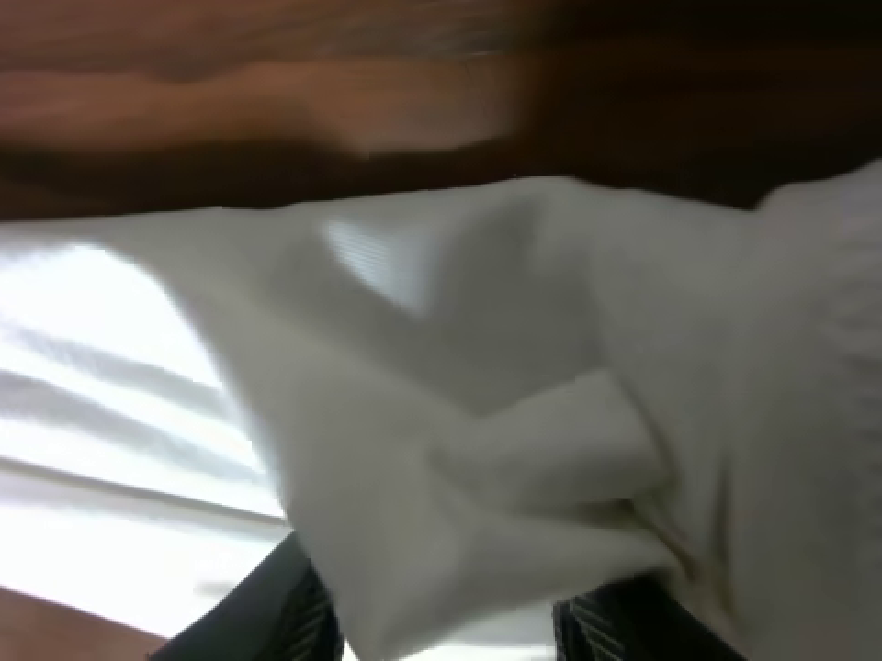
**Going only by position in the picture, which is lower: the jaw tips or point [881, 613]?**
point [881, 613]

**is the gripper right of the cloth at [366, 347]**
yes

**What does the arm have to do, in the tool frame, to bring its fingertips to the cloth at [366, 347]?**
left by 13 mm, up by 29 mm, forward by 12 mm

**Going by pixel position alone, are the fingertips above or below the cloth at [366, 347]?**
below

